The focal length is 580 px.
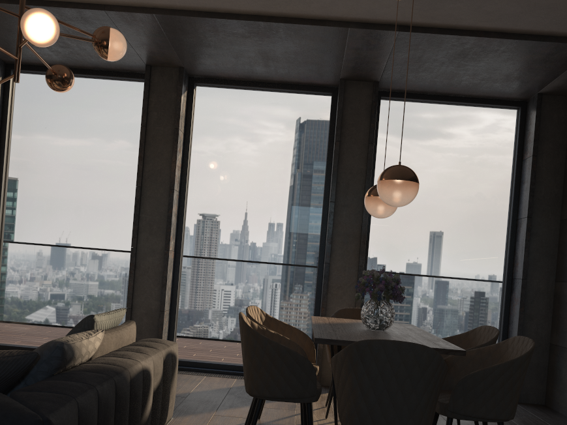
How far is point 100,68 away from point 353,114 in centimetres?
263

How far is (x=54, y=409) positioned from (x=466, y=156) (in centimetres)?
501

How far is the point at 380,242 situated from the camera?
5.90 metres

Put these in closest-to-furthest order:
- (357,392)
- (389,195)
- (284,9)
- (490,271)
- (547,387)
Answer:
1. (357,392)
2. (389,195)
3. (284,9)
4. (547,387)
5. (490,271)

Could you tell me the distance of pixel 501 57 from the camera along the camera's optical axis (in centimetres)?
493

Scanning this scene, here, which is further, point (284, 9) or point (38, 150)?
point (38, 150)

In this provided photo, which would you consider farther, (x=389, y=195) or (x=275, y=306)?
(x=275, y=306)

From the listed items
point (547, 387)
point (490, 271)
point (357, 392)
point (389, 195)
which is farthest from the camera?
point (490, 271)

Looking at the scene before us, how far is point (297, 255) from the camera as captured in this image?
5.91 meters

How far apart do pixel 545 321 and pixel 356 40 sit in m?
3.20

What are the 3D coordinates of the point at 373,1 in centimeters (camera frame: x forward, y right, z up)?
(427, 64, 149)

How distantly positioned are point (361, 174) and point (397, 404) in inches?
137

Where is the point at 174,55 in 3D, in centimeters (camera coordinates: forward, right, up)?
(556, -101, 145)

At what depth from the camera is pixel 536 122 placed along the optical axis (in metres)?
5.66

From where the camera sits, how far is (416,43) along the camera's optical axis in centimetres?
481

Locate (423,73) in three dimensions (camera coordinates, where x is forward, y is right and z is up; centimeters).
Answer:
(544, 128, 127)

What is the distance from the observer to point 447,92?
5.92 metres

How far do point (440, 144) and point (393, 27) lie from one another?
172 centimetres

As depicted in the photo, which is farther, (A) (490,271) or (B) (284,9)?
(A) (490,271)

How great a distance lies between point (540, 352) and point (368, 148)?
260cm

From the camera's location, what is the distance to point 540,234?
5.58 metres

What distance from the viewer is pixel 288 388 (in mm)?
3028

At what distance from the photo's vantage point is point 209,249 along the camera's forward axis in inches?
234
